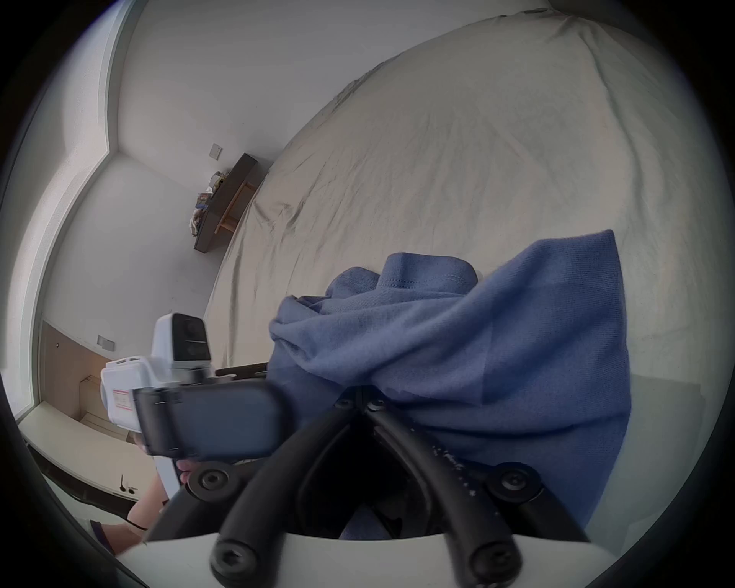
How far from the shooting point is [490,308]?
0.082 meters

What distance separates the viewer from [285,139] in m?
1.234

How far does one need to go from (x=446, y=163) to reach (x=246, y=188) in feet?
5.251

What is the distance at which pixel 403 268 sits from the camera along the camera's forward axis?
128mm

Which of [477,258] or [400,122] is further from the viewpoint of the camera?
[400,122]

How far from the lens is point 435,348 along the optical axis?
0.293 ft

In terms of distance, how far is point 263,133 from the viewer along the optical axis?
1.176 meters

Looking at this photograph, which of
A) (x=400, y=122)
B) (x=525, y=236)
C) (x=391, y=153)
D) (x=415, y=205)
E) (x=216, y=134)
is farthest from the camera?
(x=216, y=134)

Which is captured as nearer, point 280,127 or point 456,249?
point 456,249

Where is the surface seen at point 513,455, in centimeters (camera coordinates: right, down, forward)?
(6.5, 7.2, 6.4)

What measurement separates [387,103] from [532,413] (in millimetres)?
499

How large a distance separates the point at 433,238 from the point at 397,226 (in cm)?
3.9

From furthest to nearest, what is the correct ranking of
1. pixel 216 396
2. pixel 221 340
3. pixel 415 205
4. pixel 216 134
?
1. pixel 216 134
2. pixel 221 340
3. pixel 415 205
4. pixel 216 396

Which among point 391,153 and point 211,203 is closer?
point 391,153

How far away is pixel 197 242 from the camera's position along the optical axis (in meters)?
1.619

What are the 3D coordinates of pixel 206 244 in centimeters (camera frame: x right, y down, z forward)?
(-151.2, -47.5, 164.4)

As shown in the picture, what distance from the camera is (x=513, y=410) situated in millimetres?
70

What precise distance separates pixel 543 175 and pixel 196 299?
2.476m

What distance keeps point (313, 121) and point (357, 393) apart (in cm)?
131.3

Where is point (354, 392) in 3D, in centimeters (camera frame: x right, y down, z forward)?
(-0.6, 4.8, 10.0)

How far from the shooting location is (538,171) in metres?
0.101

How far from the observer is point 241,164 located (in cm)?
132.4

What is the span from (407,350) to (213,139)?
2.084 meters
